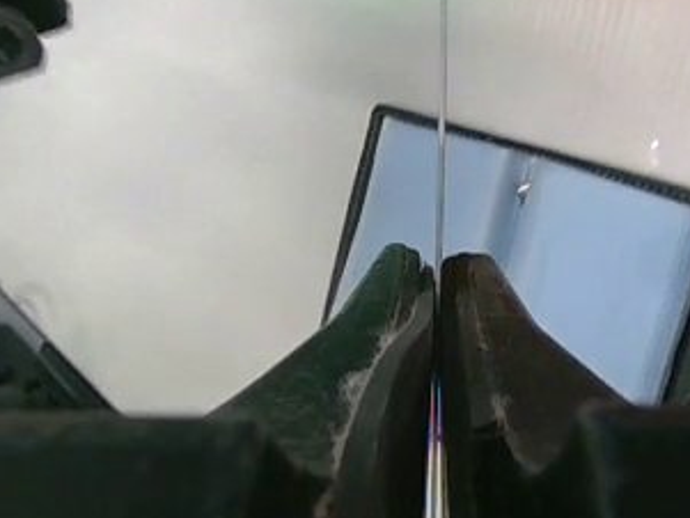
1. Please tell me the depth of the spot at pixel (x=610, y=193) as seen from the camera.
About 25.9cm
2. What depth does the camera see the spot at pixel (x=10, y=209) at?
About 62.7cm
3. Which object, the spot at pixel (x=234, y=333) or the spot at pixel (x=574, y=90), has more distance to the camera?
The spot at pixel (x=234, y=333)
